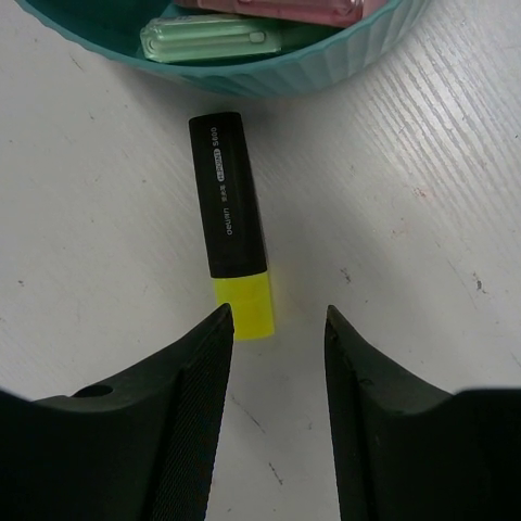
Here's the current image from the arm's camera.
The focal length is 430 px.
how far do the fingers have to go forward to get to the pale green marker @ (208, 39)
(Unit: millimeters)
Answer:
approximately 63 millimeters
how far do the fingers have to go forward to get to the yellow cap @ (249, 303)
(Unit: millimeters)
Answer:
approximately 33 millimeters
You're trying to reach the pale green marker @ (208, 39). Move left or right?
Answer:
left
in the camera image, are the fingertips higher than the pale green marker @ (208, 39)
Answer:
no
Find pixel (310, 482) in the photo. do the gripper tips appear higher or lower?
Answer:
higher
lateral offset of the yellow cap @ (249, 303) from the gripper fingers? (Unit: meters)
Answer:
left by 0.016 meters
